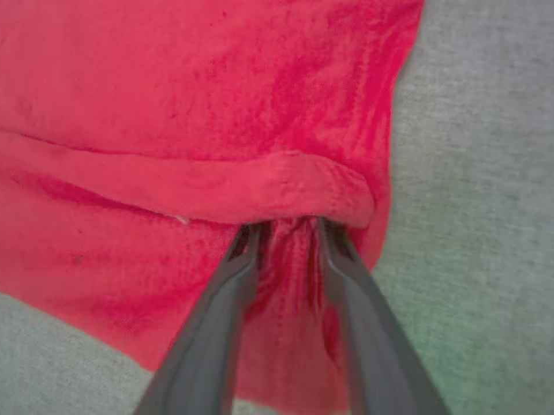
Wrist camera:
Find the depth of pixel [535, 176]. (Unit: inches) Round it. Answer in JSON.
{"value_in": 3}
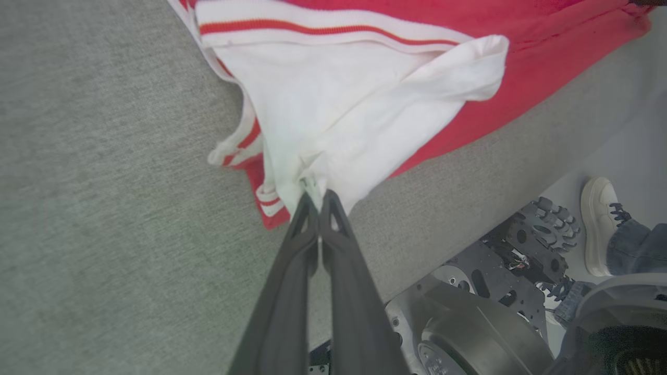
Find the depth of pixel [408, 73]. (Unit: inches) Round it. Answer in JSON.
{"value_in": 5}
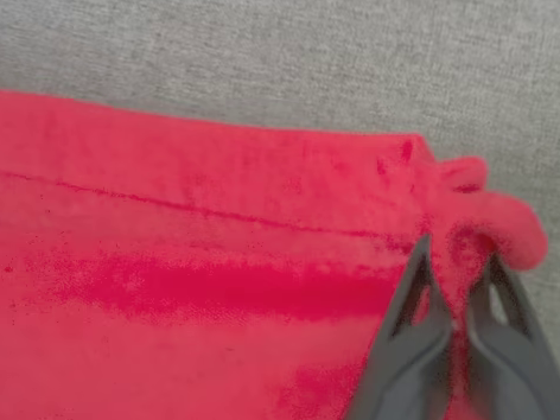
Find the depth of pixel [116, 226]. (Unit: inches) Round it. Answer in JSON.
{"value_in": 7}
